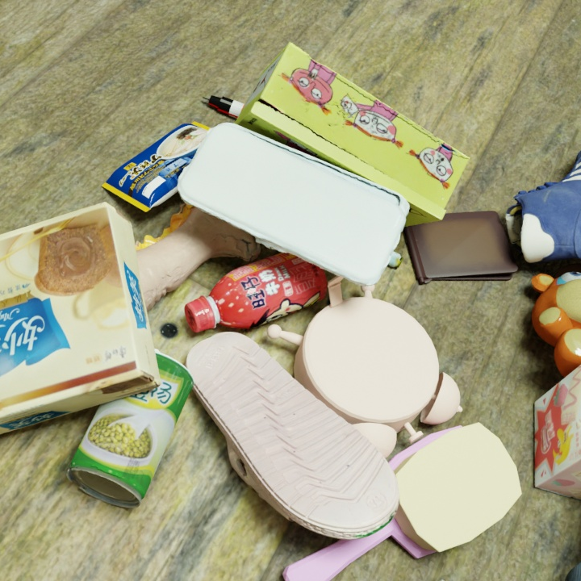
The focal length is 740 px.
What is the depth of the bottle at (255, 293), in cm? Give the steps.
Endpoints: (186, 320), (324, 271)
Real size ≈ 14.3 cm
Apparent size = sqrt((324 - 186)^2 + (320 - 271)^2) = 146 px
Distance from the camera = focal length * real size / apparent size = 740 * 14.3 / 146 = 72.5 cm
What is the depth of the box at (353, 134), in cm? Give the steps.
Endpoints: (258, 79), (451, 195)
Real size ≈ 23.3 cm
Apparent size = sqrt((451 - 258)^2 + (195 - 79)^2) = 225 px
Distance from the camera = focal length * real size / apparent size = 740 * 23.3 / 225 = 76.6 cm
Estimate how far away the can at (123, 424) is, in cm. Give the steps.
Endpoints: (169, 356), (97, 498)
Real size ≈ 13.5 cm
Apparent size = sqrt((169 - 97)^2 + (498 - 356)^2) = 159 px
Distance from the camera = focal length * real size / apparent size = 740 * 13.5 / 159 = 62.8 cm
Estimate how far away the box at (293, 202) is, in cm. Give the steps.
Endpoints: (192, 159), (397, 246)
Real size ≈ 21.7 cm
Apparent size = sqrt((397 - 192)^2 + (246 - 159)^2) = 223 px
Distance from the camera = focal length * real size / apparent size = 740 * 21.7 / 223 = 72.0 cm
